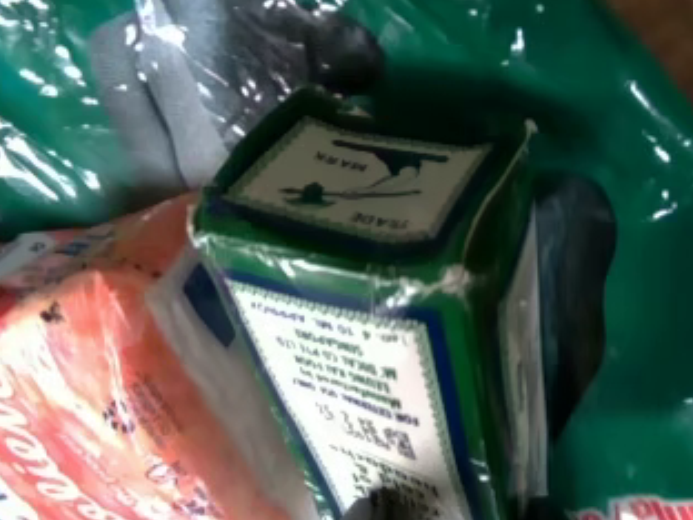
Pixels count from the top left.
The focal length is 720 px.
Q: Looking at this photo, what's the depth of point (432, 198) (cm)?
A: ~7.2 centimeters
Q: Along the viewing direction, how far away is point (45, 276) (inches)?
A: ~4.1 inches
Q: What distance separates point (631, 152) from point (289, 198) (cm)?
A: ~3.8 centimeters
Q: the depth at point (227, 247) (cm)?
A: ~7.7 centimeters
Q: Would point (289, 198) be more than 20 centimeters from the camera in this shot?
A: no
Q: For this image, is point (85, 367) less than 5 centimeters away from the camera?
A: no
